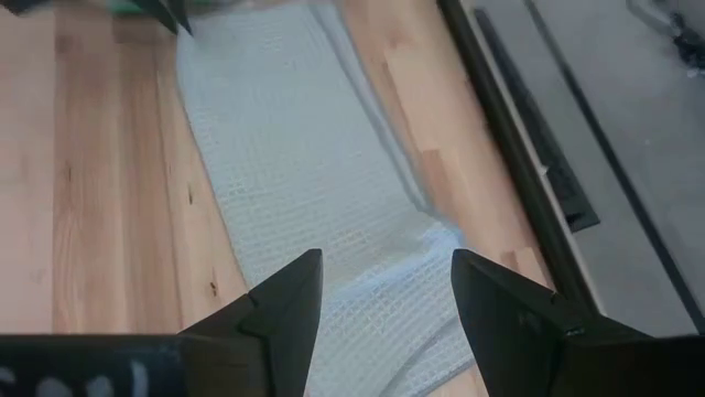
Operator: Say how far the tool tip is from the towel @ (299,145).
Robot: Something like 0.239 metres.
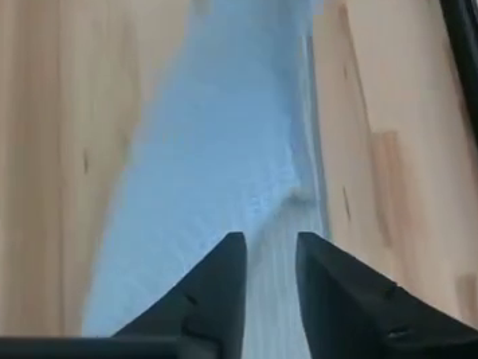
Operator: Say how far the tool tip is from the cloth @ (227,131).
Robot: Something like 0.197 metres.
